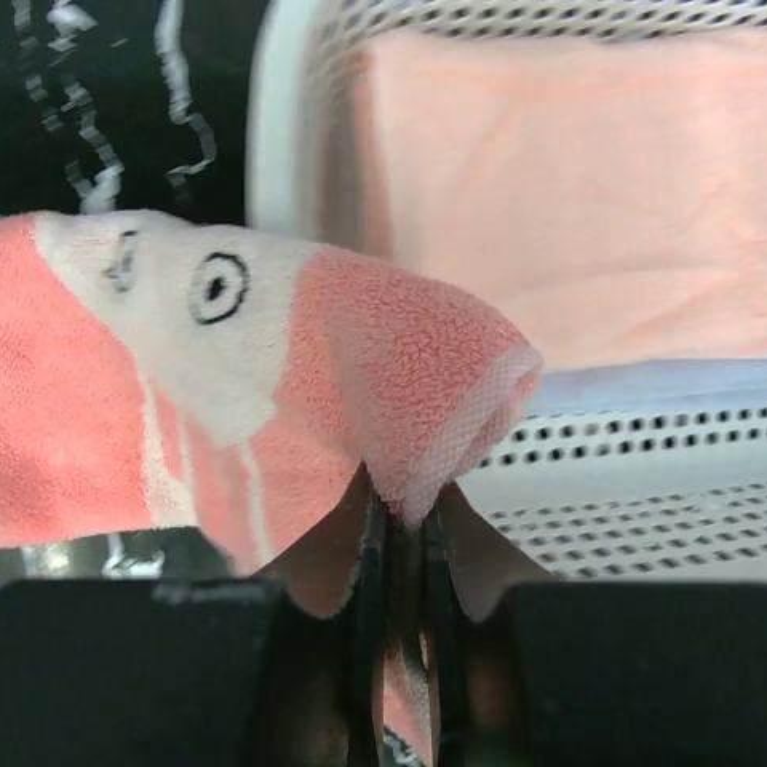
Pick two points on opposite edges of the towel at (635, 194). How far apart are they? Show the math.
Actual size ≈ 12.7 cm
Edge pixels: (635, 42), (637, 360)
Size in pixels = sqrt((637 - 635)^2 + (360 - 42)^2) = 318 px
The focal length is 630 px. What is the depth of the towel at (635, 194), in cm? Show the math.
Depth = focal length * actual size / size in pixels = 630 * 12.7 / 318 = 25.2 cm
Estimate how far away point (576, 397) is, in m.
0.281
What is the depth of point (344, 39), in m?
0.203
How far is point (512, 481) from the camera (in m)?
0.293
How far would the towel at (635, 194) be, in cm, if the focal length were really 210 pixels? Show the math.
Depth = focal length * actual size / size in pixels = 210 * 12.7 / 318 = 8.4 cm
